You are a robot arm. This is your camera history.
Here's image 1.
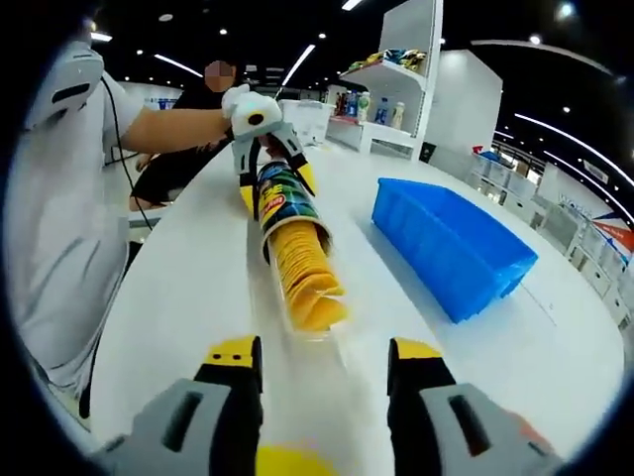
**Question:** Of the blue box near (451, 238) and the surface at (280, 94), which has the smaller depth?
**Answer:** blue box near (451, 238)

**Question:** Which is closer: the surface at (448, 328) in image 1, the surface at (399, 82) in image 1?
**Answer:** surface at (448, 328) in image 1

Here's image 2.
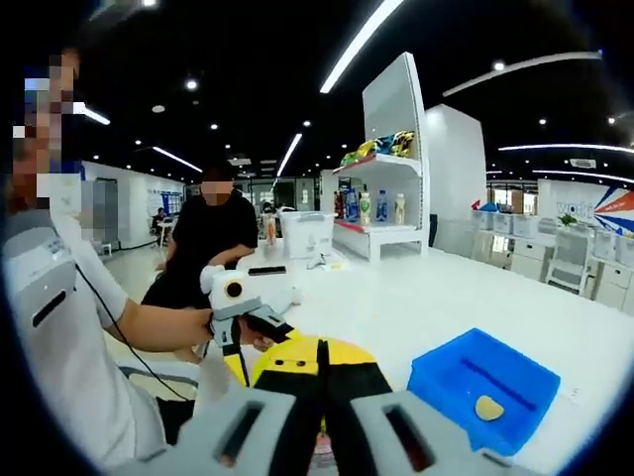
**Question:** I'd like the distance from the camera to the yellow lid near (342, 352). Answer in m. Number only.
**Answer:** 0.091

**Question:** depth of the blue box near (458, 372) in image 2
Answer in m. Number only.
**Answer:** 0.266

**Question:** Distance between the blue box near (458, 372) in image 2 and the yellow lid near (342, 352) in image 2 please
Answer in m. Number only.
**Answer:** 0.345

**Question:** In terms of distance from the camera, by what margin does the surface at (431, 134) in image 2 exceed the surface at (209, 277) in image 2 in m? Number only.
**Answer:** 2.220

